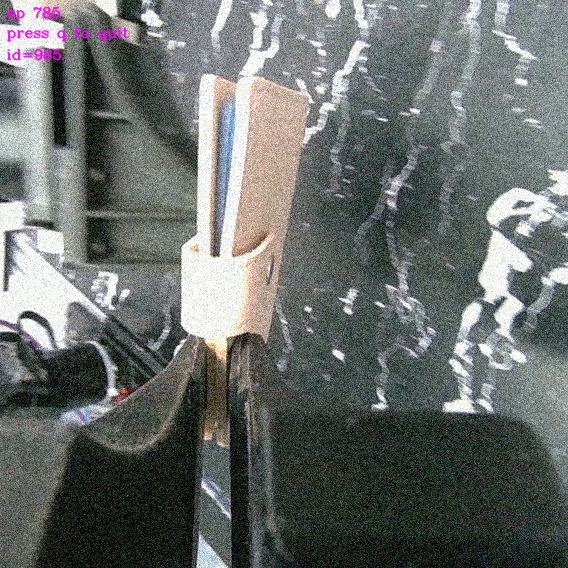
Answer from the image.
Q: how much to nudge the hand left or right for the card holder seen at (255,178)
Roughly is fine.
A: Looks like 1cm right.
